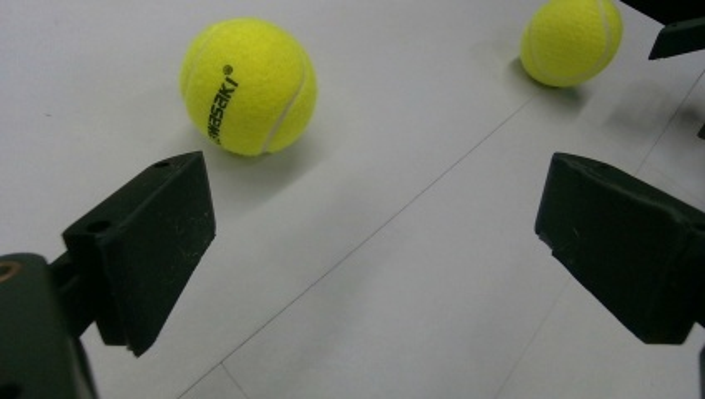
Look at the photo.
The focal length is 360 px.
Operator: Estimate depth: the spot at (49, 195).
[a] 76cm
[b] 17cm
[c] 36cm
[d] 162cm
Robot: [b]
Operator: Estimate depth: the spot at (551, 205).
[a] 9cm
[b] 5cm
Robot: [a]
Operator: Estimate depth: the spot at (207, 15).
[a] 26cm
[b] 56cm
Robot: [a]
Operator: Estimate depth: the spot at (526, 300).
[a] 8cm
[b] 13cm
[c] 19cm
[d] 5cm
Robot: [c]
